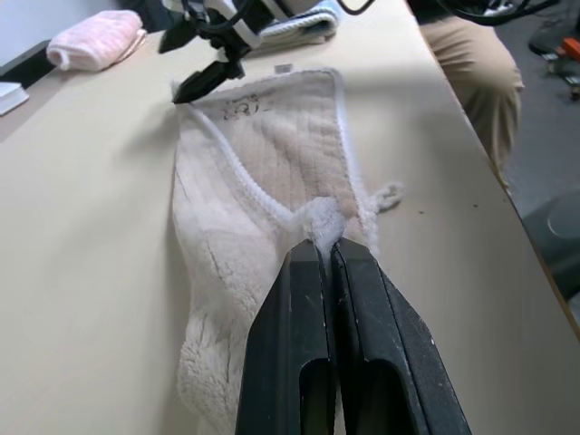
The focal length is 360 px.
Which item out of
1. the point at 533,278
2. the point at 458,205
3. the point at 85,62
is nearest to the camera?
the point at 533,278

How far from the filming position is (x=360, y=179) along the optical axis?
27.9 centimetres

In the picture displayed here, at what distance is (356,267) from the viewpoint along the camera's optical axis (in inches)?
2.96

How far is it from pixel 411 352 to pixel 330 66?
44.1cm

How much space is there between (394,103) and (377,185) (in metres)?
0.125

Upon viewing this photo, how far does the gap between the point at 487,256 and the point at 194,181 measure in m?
0.227

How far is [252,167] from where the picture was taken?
1.025 ft

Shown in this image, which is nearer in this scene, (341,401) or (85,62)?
(341,401)

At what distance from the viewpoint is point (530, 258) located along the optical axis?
0.205 metres

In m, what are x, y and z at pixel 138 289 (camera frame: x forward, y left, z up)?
(0.244, 0.104, -0.048)

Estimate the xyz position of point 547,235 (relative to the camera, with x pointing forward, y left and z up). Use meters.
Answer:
(0.379, -0.276, -0.017)

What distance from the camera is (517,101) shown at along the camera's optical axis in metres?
0.890

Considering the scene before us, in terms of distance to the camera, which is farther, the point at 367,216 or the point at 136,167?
the point at 136,167

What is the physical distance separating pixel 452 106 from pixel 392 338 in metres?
0.326

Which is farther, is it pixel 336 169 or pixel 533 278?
pixel 336 169

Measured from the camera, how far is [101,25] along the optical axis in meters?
0.644

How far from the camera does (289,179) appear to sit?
289mm

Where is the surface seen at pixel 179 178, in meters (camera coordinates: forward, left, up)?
(0.316, 0.098, 0.036)

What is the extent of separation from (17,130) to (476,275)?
617mm

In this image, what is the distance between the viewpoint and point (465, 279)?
0.666ft

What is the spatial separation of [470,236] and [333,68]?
29.4 centimetres

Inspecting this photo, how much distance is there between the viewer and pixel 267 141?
0.340 m

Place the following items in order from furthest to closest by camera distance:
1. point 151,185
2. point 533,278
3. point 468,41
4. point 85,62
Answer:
point 468,41 → point 85,62 → point 151,185 → point 533,278
